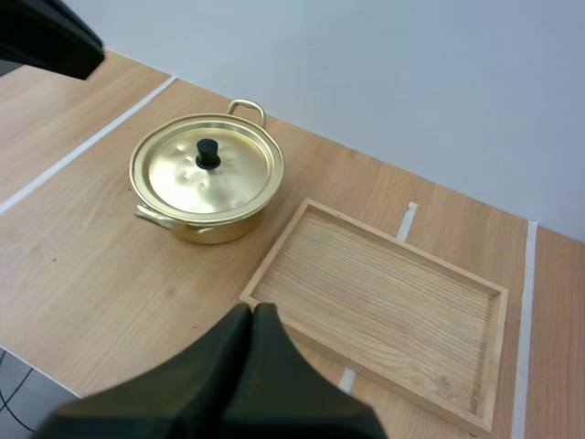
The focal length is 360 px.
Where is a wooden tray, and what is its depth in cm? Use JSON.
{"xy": [411, 320], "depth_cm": 38.1}
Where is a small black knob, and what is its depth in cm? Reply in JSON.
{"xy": [207, 159], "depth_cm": 38.1}
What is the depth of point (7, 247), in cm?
39.0
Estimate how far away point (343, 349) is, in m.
0.341
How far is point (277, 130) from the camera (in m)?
0.556
